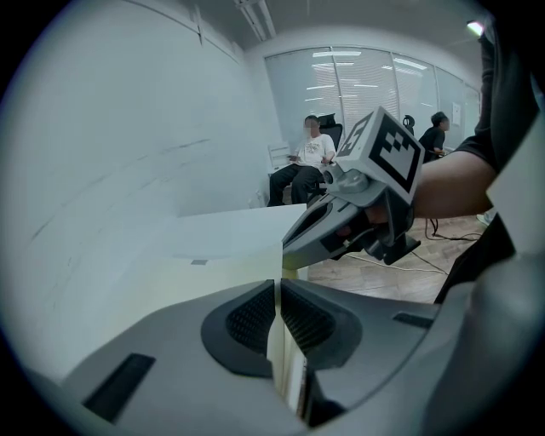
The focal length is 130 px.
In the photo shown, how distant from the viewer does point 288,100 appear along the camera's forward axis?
167.1 cm

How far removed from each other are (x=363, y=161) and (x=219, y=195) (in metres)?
0.929

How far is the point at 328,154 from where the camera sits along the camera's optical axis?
133.0 cm

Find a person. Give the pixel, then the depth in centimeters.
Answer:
[307, 162], 140.6 centimeters

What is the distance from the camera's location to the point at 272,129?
1978mm

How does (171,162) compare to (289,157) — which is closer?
(171,162)

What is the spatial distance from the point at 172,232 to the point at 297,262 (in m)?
0.525

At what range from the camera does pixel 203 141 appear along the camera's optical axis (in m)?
0.716

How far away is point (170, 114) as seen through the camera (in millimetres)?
460

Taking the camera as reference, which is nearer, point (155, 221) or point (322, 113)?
point (155, 221)

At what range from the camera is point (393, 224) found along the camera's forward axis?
0.273ft

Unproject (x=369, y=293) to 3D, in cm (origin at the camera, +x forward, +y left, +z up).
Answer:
(73.0, -69.5, -56.5)

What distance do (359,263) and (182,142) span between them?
1513 mm

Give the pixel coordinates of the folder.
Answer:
(213, 276)

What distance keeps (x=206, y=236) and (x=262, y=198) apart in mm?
1394

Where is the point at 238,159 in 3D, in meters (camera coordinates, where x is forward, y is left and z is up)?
(1.169, 0.341, 0.551)

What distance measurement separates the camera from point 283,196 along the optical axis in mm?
1712

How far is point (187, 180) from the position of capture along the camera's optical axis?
61.6cm

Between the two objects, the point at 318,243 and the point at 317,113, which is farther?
the point at 317,113
